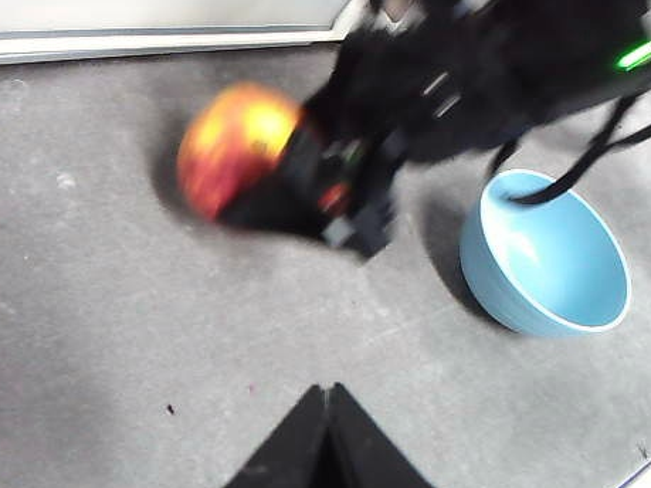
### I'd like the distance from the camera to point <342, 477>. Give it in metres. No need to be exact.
0.09 meters

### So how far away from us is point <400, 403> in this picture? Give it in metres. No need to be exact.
0.38 meters

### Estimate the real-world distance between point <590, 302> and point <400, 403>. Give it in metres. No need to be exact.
0.16 meters

